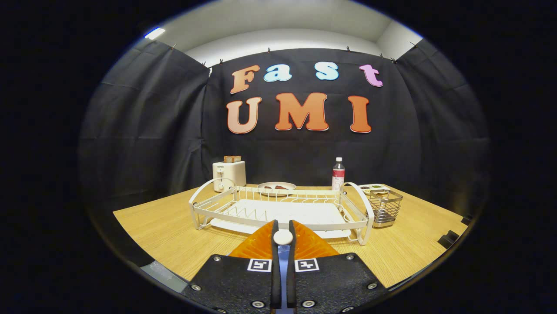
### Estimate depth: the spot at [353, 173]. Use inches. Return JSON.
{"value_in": 32.9}

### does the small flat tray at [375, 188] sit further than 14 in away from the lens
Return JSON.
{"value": true}

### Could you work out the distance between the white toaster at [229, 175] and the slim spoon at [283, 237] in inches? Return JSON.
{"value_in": 22.8}

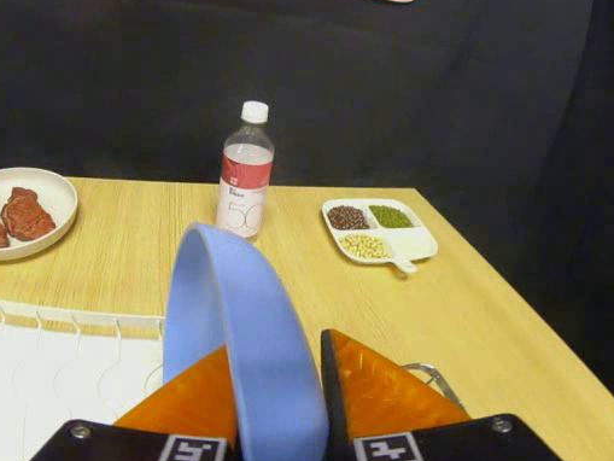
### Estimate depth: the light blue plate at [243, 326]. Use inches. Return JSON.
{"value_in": 4.5}

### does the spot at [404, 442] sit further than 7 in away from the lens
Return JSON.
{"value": false}

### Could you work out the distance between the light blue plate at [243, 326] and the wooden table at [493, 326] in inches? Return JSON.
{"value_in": 15.7}

